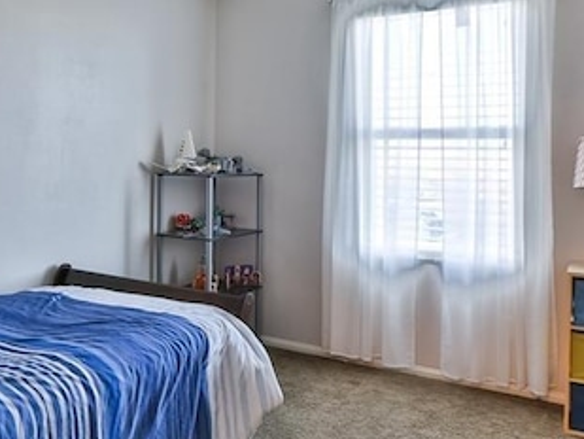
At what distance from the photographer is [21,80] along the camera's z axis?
271 cm

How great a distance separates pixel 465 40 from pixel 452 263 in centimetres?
125

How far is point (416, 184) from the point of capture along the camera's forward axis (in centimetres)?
360

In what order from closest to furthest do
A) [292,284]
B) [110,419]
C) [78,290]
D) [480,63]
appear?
[110,419], [78,290], [480,63], [292,284]

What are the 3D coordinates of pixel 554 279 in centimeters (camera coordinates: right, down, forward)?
(136, 30, 339)

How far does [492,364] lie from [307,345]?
1.15 m

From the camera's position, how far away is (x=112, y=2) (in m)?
3.22

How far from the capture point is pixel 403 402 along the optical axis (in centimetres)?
333

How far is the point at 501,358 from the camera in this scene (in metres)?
3.49

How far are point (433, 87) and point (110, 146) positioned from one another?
74.5 inches

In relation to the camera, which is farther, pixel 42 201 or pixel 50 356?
pixel 42 201

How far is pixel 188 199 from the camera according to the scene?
401cm

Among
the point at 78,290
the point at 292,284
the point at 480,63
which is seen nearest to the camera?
the point at 78,290

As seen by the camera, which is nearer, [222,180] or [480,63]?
[480,63]

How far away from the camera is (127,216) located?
3.46 m

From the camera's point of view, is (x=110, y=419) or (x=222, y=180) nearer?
(x=110, y=419)

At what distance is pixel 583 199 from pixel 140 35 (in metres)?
2.62

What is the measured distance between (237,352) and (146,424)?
551 mm

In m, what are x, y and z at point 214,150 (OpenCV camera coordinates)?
(-0.58, -0.51, 4.26)

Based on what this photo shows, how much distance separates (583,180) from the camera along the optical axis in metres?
3.02

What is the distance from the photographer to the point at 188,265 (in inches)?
158

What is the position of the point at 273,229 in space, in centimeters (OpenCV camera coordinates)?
(-15, 7, 413)

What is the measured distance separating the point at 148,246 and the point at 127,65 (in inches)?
44.4
